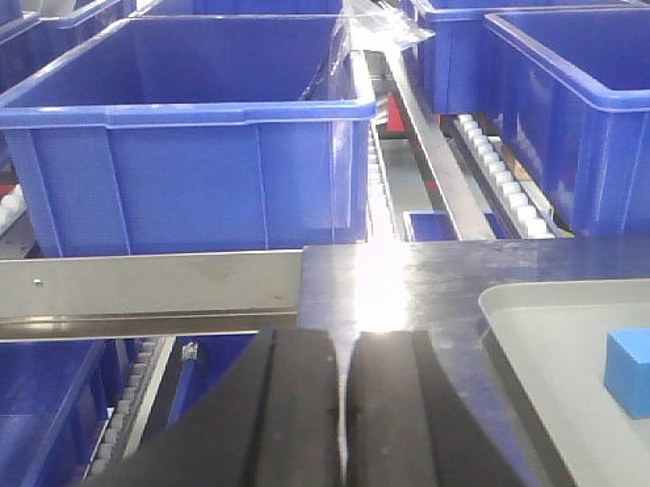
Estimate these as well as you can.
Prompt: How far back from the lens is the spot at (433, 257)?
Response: 57.8 cm

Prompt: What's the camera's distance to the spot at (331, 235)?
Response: 63.8 cm

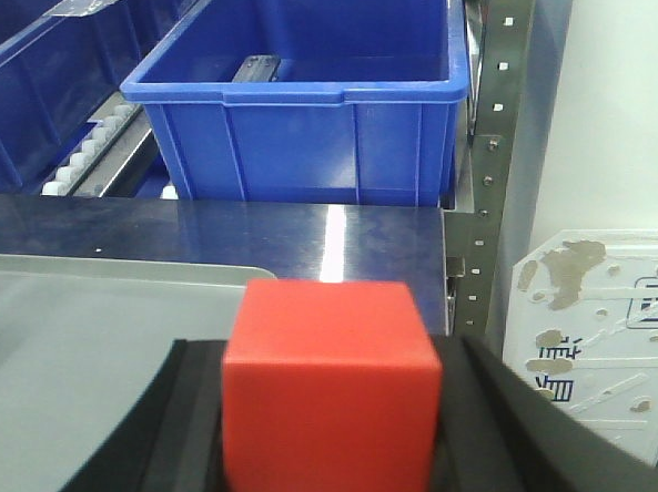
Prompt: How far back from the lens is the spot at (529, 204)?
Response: 82.6 cm

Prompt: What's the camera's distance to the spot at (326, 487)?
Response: 8.9 cm

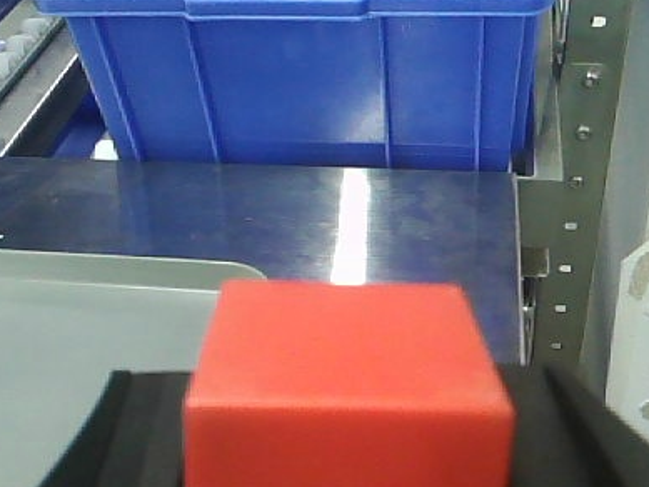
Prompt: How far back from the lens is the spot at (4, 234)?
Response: 56.8 cm

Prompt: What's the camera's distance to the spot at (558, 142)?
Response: 61.8 cm

